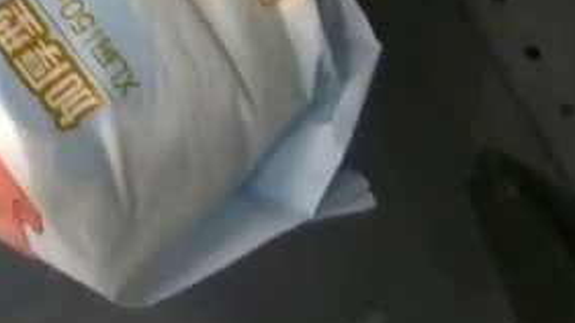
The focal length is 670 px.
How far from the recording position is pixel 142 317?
192 millimetres

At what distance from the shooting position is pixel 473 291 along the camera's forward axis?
0.270 metres

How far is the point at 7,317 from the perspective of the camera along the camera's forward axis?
0.170 meters

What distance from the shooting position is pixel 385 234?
24.6 cm

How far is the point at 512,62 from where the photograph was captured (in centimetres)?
26.8

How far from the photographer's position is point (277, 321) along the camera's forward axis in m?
0.219

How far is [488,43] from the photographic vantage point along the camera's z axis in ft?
0.884

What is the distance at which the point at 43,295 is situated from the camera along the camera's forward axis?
17.6 cm

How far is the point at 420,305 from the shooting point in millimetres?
255
